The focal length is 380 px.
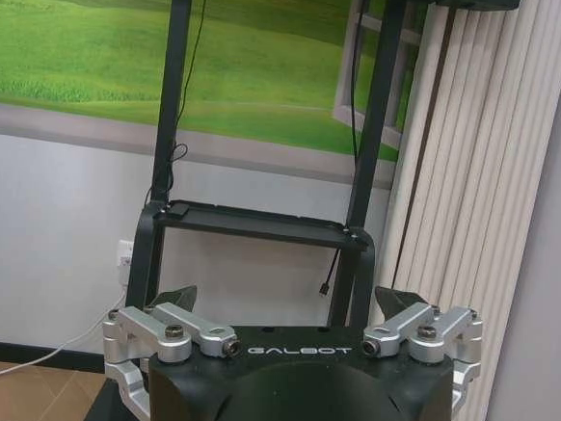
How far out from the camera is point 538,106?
3.139 feet

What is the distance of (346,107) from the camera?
106.5 cm

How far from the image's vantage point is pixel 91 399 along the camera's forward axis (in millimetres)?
1029

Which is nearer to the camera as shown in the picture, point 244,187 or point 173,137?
point 173,137

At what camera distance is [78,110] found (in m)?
1.008

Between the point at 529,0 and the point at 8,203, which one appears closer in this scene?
the point at 529,0

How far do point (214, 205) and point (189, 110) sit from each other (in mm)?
276

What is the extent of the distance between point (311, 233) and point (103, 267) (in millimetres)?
644

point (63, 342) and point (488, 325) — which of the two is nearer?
point (488, 325)

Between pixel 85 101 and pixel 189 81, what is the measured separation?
0.956 feet

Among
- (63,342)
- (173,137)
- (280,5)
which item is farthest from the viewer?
(63,342)

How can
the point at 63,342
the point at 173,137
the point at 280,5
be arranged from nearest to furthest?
the point at 173,137, the point at 280,5, the point at 63,342

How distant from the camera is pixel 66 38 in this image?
0.973 metres

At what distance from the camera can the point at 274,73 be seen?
103.2 centimetres

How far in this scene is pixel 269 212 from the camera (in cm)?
110.1

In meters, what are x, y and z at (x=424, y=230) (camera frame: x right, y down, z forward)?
(0.373, 0.053, 0.992)

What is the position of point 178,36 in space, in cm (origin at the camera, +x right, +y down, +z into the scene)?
(-24.0, -41.0, 86.9)

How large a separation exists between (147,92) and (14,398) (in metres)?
0.899

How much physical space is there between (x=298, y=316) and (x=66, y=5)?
1.088m

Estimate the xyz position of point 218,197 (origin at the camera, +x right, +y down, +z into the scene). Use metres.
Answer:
(-0.181, -0.039, 1.084)

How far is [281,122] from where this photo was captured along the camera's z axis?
3.472ft

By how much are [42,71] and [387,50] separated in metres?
0.909

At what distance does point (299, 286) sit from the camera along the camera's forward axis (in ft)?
3.775
